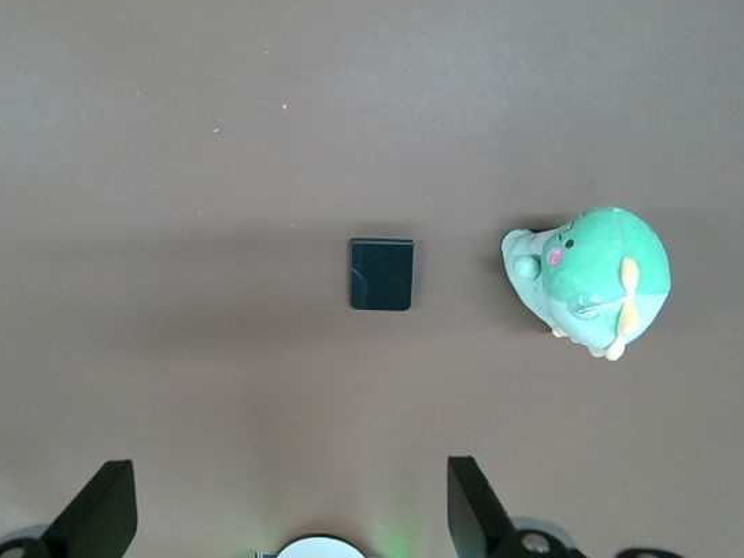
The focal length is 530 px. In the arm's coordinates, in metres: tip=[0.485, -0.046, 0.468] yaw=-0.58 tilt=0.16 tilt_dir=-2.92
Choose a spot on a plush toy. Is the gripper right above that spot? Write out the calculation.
Plush toy: pixel (592, 276)
Spot straight below the gripper: (357, 234)
Offset right in the image ≈ 0.202 m
Offset up in the image ≈ -0.007 m
Image right, in the arm's axes = (cos(yaw), sin(yaw)) = (cos(-0.58), sin(-0.58)) = (0.836, -0.548)
Image up, in the arm's axes = (-sin(yaw), cos(yaw)) = (0.548, 0.836)
Move = offset right · image right + offset up · image up = 0.202 · (0.836, -0.548) + (-0.007) · (0.548, 0.836) = (0.165, -0.117) m
Goal = tip + move = (0.485, -0.046) + (0.165, -0.117) = (0.650, -0.163) m
Distance to move = √(0.165² + (-0.117)²) = 0.202 m
Lined up (within 0.02 m)? 0.202 ≥ 0.02, so no
